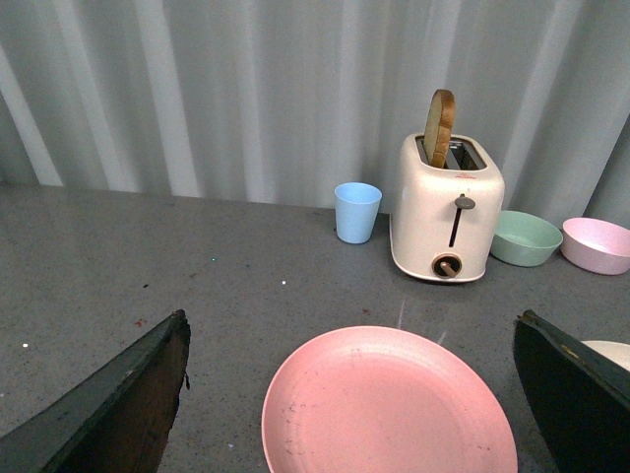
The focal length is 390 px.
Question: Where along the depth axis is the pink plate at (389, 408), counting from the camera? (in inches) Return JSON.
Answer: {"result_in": 15.6}

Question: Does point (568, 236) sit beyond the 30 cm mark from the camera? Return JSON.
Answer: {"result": true}

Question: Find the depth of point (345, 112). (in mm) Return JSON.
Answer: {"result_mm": 664}

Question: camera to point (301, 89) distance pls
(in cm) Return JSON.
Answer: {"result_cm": 67.4}

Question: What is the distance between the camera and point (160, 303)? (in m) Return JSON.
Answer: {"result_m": 0.515}

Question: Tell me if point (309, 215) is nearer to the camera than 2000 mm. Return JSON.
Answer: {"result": true}

